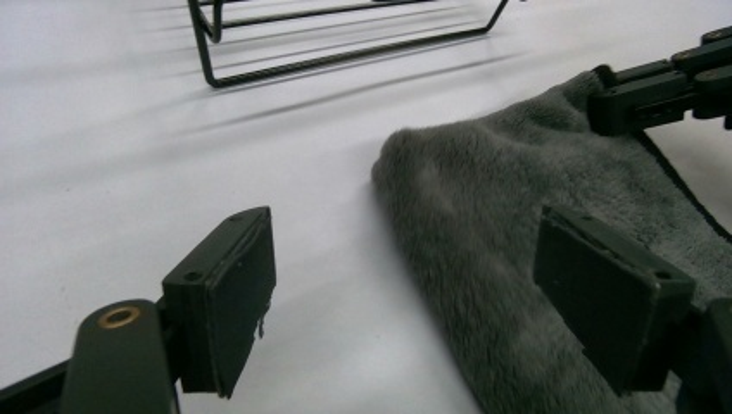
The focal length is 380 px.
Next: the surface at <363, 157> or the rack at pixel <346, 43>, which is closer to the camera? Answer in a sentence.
That would be the surface at <363, 157>.
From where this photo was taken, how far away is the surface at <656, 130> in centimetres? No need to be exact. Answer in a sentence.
The camera is 25 cm from the surface at <656, 130>.
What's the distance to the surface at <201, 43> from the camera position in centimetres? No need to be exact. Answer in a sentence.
It's about 16 cm away.
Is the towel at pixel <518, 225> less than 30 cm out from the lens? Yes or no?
yes
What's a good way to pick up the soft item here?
Pinch it by an edge or corner
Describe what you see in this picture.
A fuzzy grey cloth lies on a white surface near black gripper jaws, with another black gripper at its far corner and part of a black wire frame behind.
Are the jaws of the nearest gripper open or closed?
Open
